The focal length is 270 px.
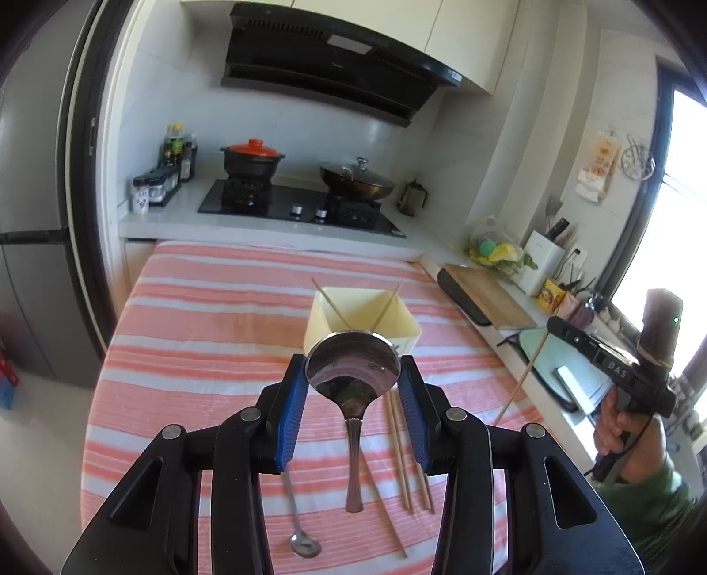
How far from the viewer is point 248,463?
2.15 inches

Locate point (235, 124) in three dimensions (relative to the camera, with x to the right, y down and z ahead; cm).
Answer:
(-51.4, -75.0, 96.8)

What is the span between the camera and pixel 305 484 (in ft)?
0.96

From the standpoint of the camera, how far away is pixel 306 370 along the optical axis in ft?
0.38

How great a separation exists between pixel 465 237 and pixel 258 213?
85.1 centimetres

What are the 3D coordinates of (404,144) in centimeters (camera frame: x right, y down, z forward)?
(28.2, -77.8, 127.0)

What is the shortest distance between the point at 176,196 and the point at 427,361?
959 millimetres

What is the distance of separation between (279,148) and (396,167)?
0.61m

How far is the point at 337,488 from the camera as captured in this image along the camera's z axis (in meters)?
0.30

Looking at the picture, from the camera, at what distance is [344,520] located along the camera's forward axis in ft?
0.86

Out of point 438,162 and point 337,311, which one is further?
point 438,162

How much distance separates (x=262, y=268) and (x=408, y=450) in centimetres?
53.6

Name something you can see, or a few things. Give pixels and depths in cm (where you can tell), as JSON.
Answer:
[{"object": "tablecloth", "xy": [212, 318], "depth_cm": 48.4}, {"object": "large steel ladle", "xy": [354, 376], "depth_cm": 12.0}, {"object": "cream utensil box", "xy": [361, 320], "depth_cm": 50.2}, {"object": "small spoon", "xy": [305, 546]}]

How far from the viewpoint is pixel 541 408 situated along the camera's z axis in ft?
1.61

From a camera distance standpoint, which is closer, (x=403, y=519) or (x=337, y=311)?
(x=403, y=519)

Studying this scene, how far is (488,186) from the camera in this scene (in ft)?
3.24

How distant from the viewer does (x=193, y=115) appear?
86.2cm

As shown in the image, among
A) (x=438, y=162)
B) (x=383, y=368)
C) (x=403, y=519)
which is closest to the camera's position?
(x=383, y=368)
